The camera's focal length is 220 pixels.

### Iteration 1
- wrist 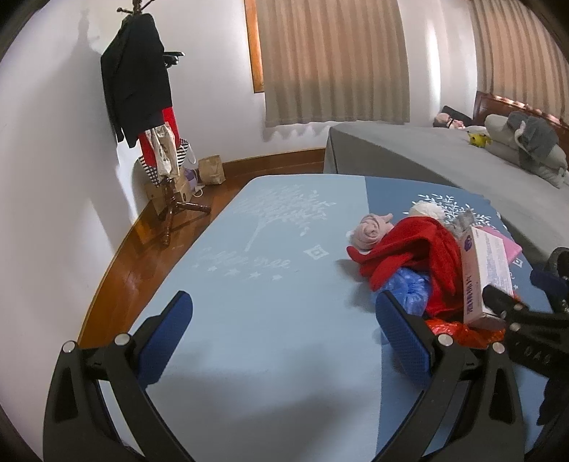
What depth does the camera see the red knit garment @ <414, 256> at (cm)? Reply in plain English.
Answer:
The estimated depth of the red knit garment @ <414, 256> from the camera is 18.9 cm.
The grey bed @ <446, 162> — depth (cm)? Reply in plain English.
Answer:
The picture puts the grey bed @ <446, 162> at a depth of 76.0 cm.
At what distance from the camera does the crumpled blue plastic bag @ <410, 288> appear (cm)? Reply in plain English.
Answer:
Looking through the camera, the crumpled blue plastic bag @ <410, 288> is about 18.3 cm away.

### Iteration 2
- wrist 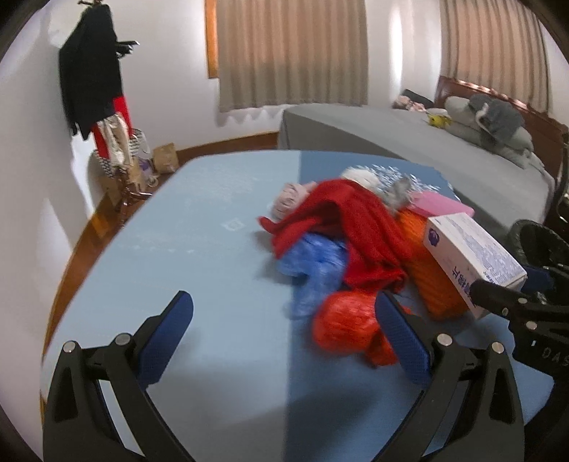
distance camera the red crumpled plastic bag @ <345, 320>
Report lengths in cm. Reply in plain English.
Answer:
From the lens, the red crumpled plastic bag @ <345, 320> is about 13.2 cm away.
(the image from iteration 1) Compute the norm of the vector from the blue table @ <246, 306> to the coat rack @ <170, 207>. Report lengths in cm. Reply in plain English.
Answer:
The 3D distance between the blue table @ <246, 306> and the coat rack @ <170, 207> comes to 138.8 cm.
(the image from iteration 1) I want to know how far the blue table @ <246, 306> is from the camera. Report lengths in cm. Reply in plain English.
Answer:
The camera is separated from the blue table @ <246, 306> by 23.2 cm.
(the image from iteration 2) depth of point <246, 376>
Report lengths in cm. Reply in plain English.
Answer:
The camera is separated from point <246, 376> by 13.8 cm.
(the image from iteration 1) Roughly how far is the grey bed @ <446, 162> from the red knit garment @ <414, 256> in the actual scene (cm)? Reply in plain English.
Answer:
As the crow flies, the grey bed @ <446, 162> to the red knit garment @ <414, 256> is 88.6 cm.
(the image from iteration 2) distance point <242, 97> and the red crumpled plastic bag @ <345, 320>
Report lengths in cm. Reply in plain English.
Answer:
Taking depth into account, point <242, 97> and the red crumpled plastic bag @ <345, 320> are 209.2 cm apart.
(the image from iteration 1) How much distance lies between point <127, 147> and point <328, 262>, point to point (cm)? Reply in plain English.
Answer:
The straight-line distance between point <127, 147> and point <328, 262> is 153.7 cm.
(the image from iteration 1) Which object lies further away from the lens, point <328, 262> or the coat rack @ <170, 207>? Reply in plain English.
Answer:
Of point <328, 262> and the coat rack @ <170, 207>, the one sitting further away is the coat rack @ <170, 207>.
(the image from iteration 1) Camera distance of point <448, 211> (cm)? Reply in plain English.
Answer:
Along the camera's viewing axis, point <448, 211> is 34.4 cm out.
